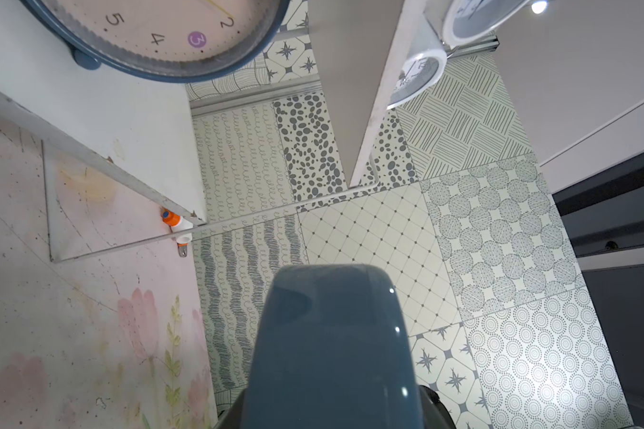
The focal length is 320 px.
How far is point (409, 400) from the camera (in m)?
0.071
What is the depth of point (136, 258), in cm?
50.3
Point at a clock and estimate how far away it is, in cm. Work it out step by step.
Location: (180, 19)
Edges: (64, 40), (289, 0)
Apparent size = sqrt((289 - 64)^2 + (40 - 0)^2) = 229 px
Physical size: about 11.4 cm
Distance from the camera = focal length * physical size / apparent size = 320 * 11.4 / 229 = 15.9 cm
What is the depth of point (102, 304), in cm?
40.0
